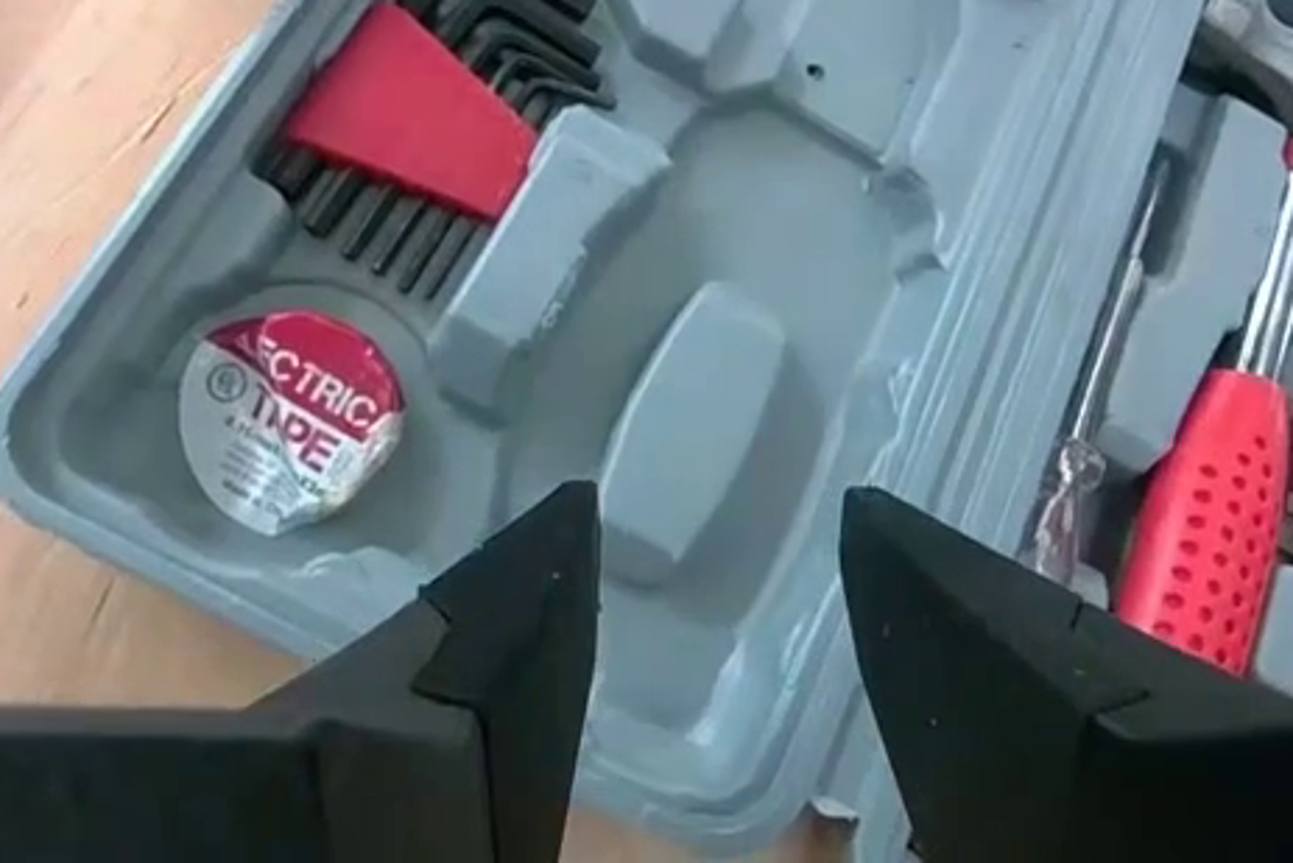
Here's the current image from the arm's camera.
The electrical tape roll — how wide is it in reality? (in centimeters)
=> Close to 3.4 centimeters.
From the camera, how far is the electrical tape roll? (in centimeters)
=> Roughly 13.9 centimeters from the viewpoint.
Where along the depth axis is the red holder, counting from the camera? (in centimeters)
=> It's 14.6 centimeters away.
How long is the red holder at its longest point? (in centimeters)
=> 3.6 centimeters.
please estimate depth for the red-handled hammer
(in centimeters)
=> Depth: 16.8 centimeters.
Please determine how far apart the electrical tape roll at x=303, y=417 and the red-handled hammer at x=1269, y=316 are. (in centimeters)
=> Around 17.4 centimeters.
